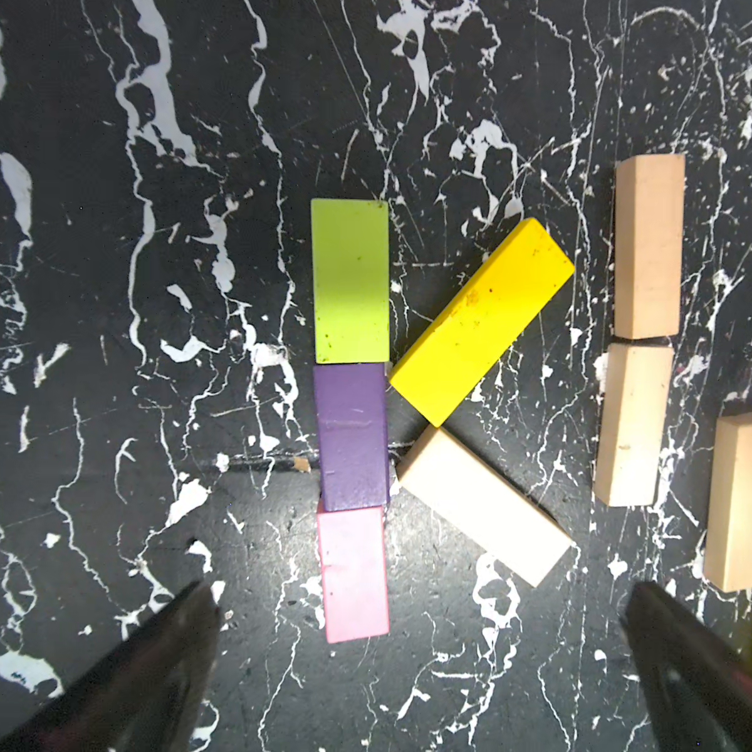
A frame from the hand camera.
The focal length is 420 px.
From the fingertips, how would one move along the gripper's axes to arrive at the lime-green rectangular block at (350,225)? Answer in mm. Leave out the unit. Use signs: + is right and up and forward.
[-31, 60, 109]

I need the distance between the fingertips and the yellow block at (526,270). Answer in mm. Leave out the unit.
131

